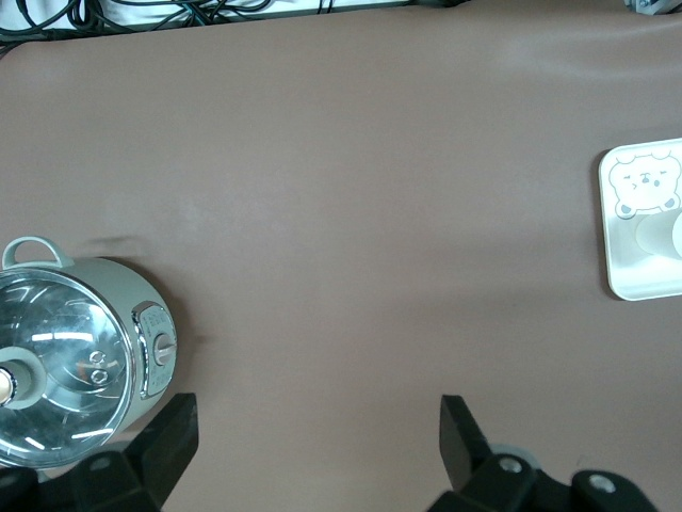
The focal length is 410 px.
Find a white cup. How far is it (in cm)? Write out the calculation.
Pixel: (659, 229)
Opposite edges: (658, 213), (658, 255)
Apparent size = 255 − 213 = 42 px
True size ≈ 5.6 cm
Depth = focal length × true size / apparent size = 410 × 5.6 / 42 = 54.7 cm
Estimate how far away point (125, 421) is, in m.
0.508
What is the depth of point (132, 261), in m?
0.608
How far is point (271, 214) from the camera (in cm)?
60.1
